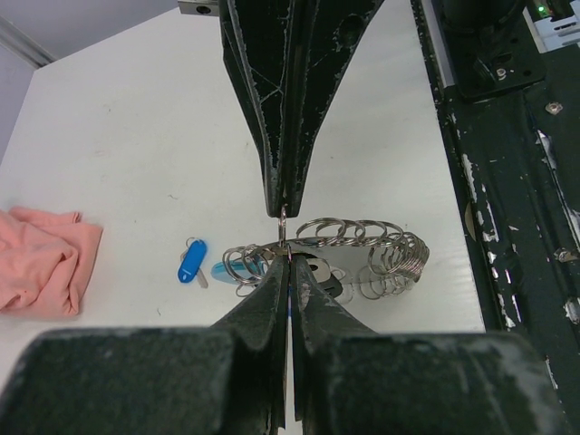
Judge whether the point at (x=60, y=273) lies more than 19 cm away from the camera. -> Yep
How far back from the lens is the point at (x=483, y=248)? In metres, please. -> 0.278
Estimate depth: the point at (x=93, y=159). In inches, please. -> 20.2
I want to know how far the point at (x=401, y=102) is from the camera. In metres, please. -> 0.357
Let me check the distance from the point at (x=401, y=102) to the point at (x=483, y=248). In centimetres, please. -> 16.7
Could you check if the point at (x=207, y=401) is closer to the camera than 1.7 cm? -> Nope
